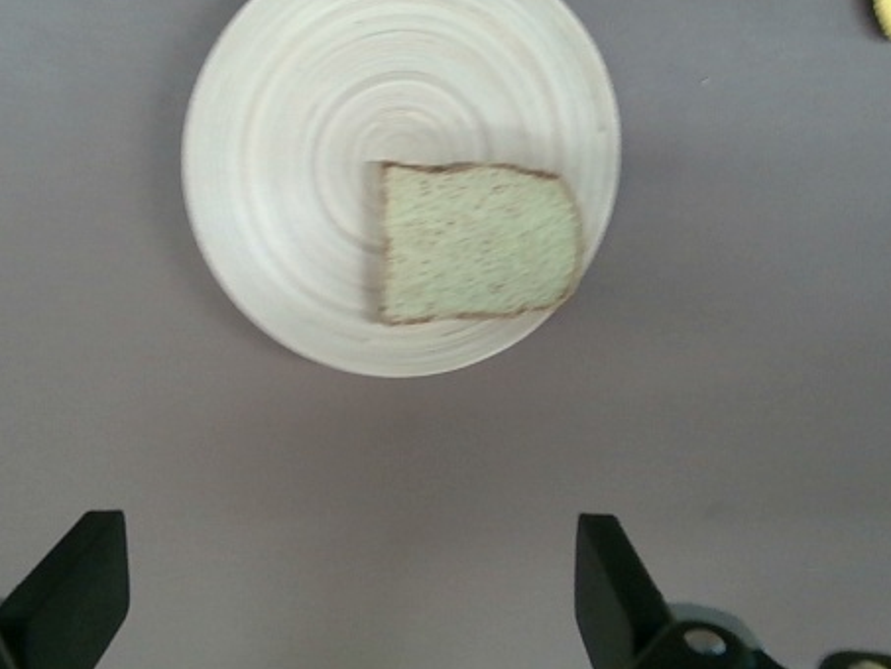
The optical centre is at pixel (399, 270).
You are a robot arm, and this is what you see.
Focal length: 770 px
Prompt: Starting at the gripper's fingertips, how far do you go along each camera axis (x right, y down, z forward) to get to the bread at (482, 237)? Answer in mm as x, y, z.
Response: 69, -86, 378

